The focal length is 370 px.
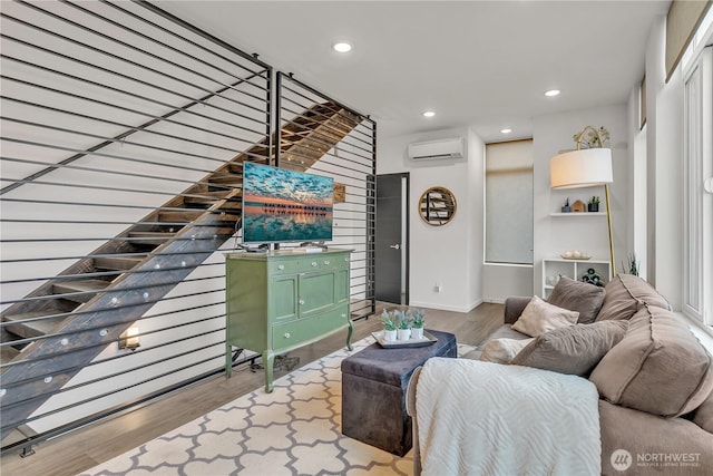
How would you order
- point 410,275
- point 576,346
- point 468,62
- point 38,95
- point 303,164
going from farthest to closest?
point 410,275
point 303,164
point 468,62
point 38,95
point 576,346

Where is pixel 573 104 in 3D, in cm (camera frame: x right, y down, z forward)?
(257, -159, 438)

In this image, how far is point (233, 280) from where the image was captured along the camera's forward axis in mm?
2949

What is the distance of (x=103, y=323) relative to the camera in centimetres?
231

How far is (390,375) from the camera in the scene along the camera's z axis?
190 cm

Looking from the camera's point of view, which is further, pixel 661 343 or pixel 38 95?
pixel 38 95

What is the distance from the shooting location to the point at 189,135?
11.7 ft

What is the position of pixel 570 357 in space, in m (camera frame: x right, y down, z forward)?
(0.77, 0.43, 1.33)

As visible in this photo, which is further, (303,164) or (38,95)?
(303,164)

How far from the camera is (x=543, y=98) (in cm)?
418

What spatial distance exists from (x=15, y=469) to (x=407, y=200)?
16.5ft

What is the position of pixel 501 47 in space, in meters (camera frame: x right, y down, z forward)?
(1.19, -1.56, 3.03)

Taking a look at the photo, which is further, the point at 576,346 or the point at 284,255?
the point at 284,255

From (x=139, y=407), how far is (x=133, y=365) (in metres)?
1.02

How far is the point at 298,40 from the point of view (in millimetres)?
2936

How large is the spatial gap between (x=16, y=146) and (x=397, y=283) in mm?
4716

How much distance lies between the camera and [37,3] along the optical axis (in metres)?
2.42

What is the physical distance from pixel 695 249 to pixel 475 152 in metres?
3.58

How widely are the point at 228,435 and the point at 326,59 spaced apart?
2.97 m

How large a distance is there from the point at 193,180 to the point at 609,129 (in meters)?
4.77

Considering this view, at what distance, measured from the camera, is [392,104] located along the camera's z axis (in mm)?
4387

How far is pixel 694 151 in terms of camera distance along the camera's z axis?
2221mm

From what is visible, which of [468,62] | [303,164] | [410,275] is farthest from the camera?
[410,275]
